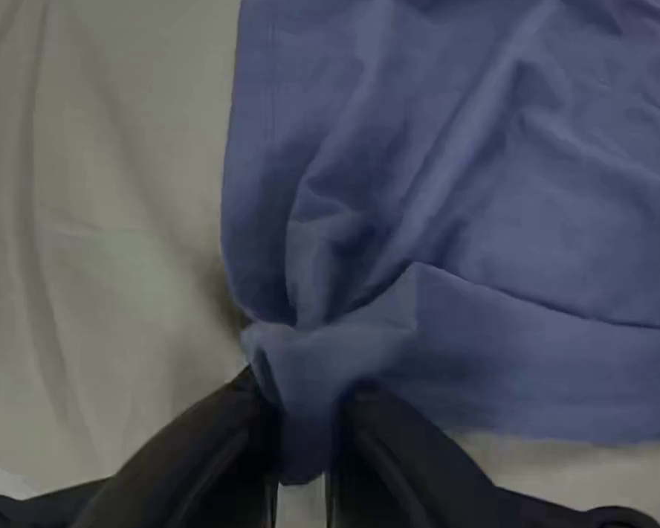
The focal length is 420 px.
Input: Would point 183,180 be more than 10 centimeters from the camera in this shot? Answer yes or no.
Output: yes
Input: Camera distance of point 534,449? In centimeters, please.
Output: ~14.7 centimeters
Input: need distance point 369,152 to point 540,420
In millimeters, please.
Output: ~130 millimeters
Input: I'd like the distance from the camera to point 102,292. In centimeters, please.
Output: ~14.4 centimeters
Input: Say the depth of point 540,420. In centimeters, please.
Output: ~14.8 centimeters
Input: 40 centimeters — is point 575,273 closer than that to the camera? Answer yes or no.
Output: yes
